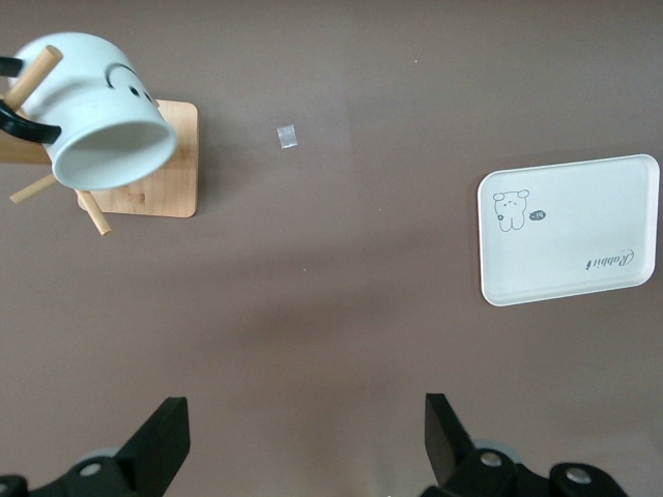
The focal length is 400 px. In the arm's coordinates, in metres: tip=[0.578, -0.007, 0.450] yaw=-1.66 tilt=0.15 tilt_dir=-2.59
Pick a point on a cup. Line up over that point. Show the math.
Cup: pixel (93, 108)
Going straight down, the gripper lands at: (301, 233)
Offset right in the image ~ -0.135 m
Offset up in the image ~ 0.138 m
Image right, in the arm's axes = (cos(yaw), sin(yaw)) = (cos(-1.66), sin(-1.66)) = (-0.089, -0.996)
Image up, in the arm's axes = (-sin(yaw), cos(yaw)) = (0.996, -0.089)
Move = offset right * image right + offset up * image up = -0.135 * (-0.089, -0.996) + 0.138 * (0.996, -0.089) = (0.149, 0.122) m
Goal = tip + move = (0.578, -0.007) + (0.149, 0.122) = (0.727, 0.115) m
Length of the move = sqrt(0.149**2 + 0.122**2) = 0.193 m
Lined up to begin with (within 0.02 m)? 0.193 >= 0.02, so no
